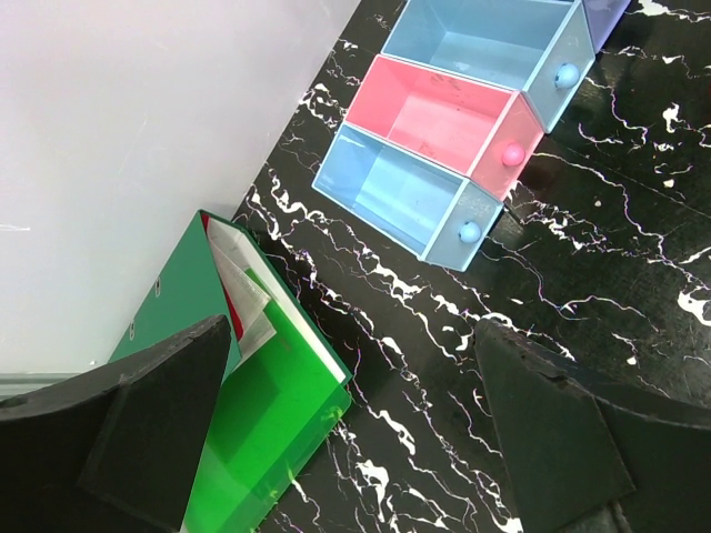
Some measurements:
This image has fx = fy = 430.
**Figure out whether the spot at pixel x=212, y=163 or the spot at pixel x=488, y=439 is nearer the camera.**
In the depth comparison of the spot at pixel x=488, y=439 and the spot at pixel x=212, y=163, the closer one is the spot at pixel x=488, y=439.

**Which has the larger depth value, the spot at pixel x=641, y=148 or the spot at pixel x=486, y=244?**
Between the spot at pixel x=641, y=148 and the spot at pixel x=486, y=244, the greater distance from the camera belongs to the spot at pixel x=486, y=244.

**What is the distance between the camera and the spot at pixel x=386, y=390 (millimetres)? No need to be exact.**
The estimated depth of the spot at pixel x=386, y=390 from the camera is 439 mm.

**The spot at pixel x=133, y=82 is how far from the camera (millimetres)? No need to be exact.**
The spot at pixel x=133, y=82 is at a depth of 468 mm.

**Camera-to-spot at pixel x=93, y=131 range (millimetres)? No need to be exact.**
The spot at pixel x=93, y=131 lies at roughly 471 mm from the camera.

